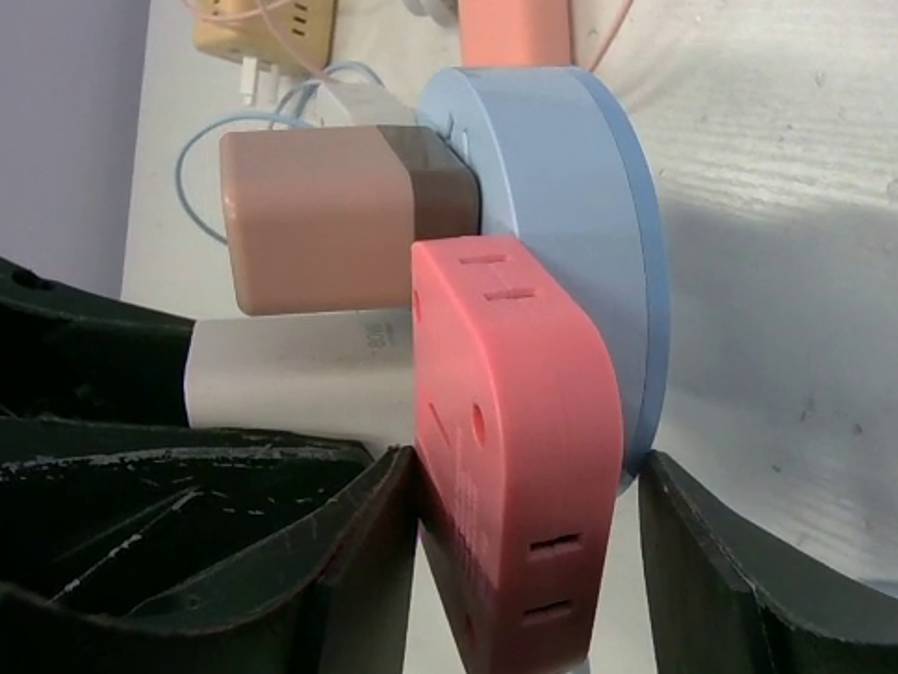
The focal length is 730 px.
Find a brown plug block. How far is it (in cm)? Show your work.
Pixel: (329, 207)
Edge pixels: (227, 224), (477, 212)
Apparent size = √((477 − 227)² + (224 − 212)²) = 250 px
Actual size ≈ 4.3 cm
Depth = focal length × actual size / apparent size = 730 × 4.3 / 250 = 12.6 cm
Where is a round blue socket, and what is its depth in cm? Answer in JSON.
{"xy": [548, 142], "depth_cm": 12.7}
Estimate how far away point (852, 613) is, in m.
0.07
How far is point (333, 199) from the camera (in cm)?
12.6
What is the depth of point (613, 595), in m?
0.26
